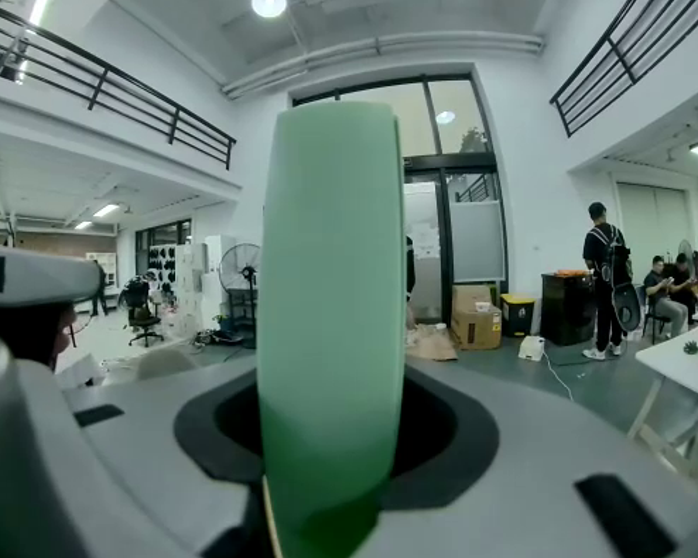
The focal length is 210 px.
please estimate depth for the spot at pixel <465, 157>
Roughly 2.61 metres from the viewpoint.
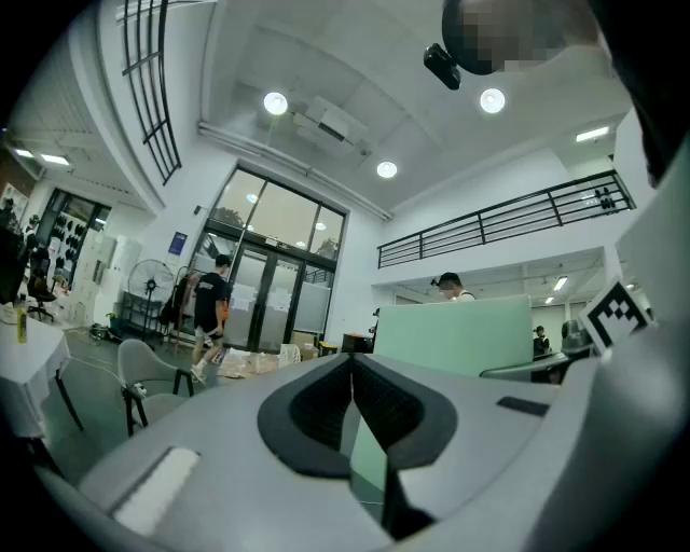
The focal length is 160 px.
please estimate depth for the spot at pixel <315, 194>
Roughly 4.13 metres from the viewpoint.
